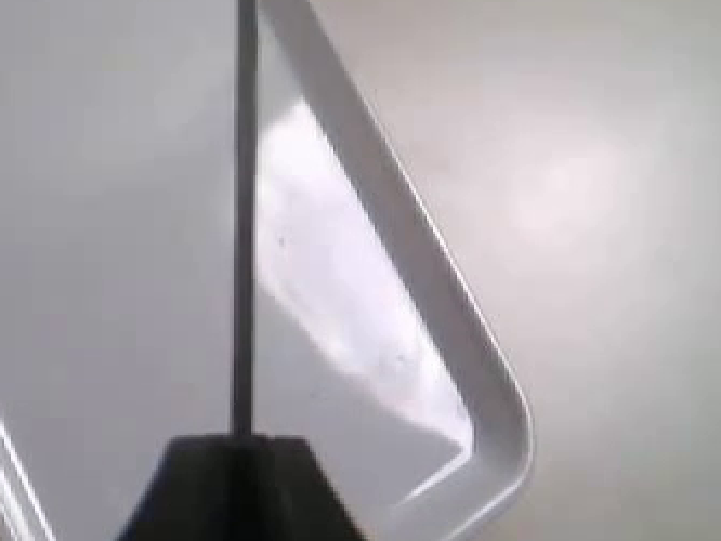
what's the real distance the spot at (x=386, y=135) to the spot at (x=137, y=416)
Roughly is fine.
15 cm
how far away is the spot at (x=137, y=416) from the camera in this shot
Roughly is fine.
28 cm
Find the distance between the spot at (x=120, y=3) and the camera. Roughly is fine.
33 cm
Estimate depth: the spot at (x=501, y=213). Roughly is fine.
43 cm
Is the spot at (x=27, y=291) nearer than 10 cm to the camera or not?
No
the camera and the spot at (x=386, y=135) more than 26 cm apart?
Yes
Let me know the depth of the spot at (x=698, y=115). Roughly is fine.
57 cm
